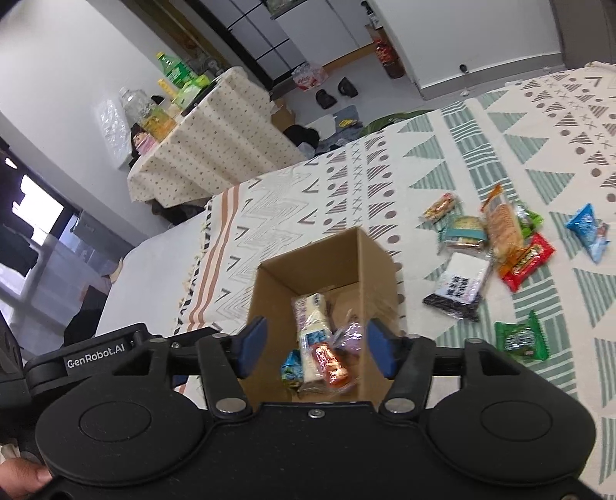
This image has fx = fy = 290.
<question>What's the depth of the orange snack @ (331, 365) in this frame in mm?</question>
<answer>About 292 mm from the camera.</answer>
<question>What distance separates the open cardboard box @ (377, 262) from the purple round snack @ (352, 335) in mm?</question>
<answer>Close to 87 mm.</answer>
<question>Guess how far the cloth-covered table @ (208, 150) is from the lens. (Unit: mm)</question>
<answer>Approximately 790 mm.</answer>
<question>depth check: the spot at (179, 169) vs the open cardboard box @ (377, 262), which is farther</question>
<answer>The spot at (179, 169) lies farther out.</answer>
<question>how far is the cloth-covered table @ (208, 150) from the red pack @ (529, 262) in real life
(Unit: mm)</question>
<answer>~841 mm</answer>
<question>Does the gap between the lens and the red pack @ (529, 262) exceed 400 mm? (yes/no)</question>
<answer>no</answer>
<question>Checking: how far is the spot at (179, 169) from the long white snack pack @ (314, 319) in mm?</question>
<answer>Roughly 683 mm in a straight line.</answer>
